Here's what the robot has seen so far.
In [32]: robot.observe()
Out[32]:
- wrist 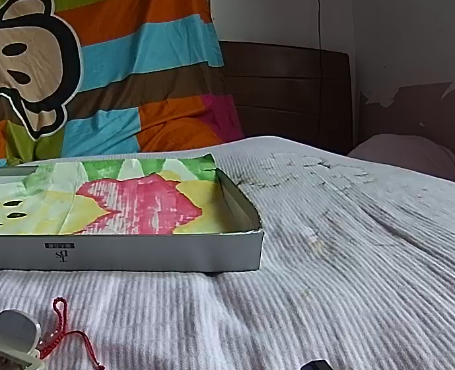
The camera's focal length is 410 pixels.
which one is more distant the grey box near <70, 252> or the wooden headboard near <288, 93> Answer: The wooden headboard, I'd say.
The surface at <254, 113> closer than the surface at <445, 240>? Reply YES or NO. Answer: NO.
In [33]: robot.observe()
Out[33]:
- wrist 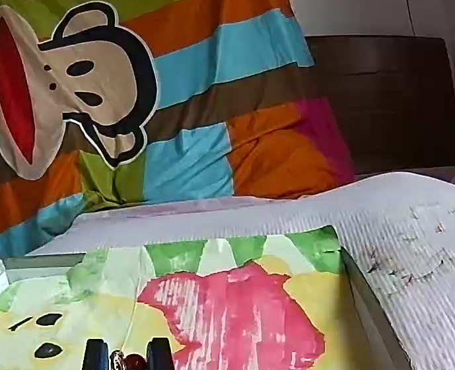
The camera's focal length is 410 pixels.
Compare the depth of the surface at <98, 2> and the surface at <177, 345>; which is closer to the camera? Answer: The surface at <177, 345> is closer to the camera.
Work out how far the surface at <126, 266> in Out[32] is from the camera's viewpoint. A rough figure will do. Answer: Depth: 30 cm.
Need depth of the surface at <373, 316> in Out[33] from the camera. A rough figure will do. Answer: About 26 cm from the camera.
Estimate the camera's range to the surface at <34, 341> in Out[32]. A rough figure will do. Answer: It's roughly 18 cm from the lens.
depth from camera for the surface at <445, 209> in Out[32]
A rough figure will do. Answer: 39 cm, roughly.
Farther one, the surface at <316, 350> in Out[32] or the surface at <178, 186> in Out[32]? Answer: The surface at <178, 186> in Out[32] is the farther one.
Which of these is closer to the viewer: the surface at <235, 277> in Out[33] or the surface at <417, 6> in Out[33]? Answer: Should be the surface at <235, 277> in Out[33].
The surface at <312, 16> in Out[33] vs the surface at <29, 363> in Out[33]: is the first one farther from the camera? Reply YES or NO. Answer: YES.
